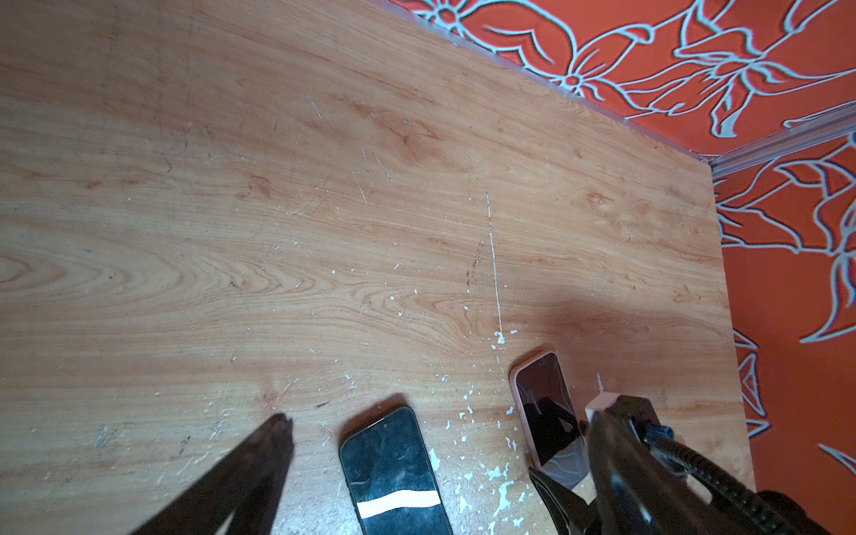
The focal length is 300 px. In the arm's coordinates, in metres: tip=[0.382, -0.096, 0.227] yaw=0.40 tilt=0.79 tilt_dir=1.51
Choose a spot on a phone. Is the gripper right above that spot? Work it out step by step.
Phone: pixel (390, 480)
Where the gripper would land: (338, 363)
Offset right in the image ≈ 0.051 m
Offset up in the image ≈ -0.097 m
Image right, in the arm's axes = (cos(yaw), sin(yaw)) = (cos(0.40), sin(0.40)) = (0.921, 0.389)
Image up, in the arm's axes = (-sin(yaw), cos(yaw)) = (-0.389, 0.921)
Move = offset right · image right + offset up · image up = 0.051 · (0.921, 0.389) + (-0.097) · (-0.389, 0.921) = (0.085, -0.069) m
Goal = tip + move = (0.382, -0.096) + (0.085, -0.069) = (0.467, -0.165) m
Length of the move = √(0.085² + (-0.069)²) = 0.109 m
Lined up (within 0.02 m)? 0.109 ≥ 0.02, so no
